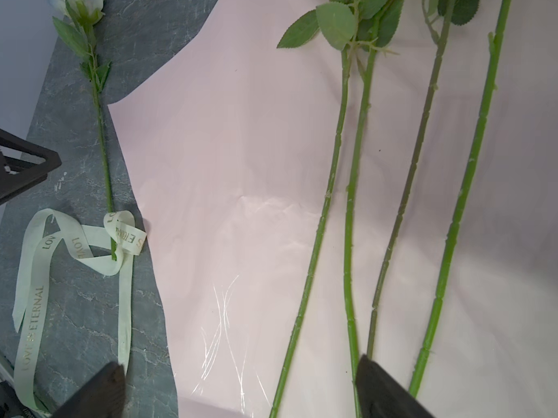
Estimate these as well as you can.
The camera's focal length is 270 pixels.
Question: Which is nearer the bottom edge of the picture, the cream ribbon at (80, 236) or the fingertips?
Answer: The fingertips.

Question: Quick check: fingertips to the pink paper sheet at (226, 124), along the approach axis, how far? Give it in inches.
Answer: Approx. 10.1in.

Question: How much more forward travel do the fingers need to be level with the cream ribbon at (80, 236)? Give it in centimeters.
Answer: Approx. 28.2cm.

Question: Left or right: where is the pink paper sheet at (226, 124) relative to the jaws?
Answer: Left.

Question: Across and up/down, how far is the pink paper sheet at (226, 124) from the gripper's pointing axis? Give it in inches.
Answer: Left: 0.4in, up: 1.6in.

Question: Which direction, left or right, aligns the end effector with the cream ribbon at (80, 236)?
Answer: Left.

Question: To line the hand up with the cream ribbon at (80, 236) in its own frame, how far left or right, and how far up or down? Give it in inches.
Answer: Left: 8.8in, down: 4.2in.

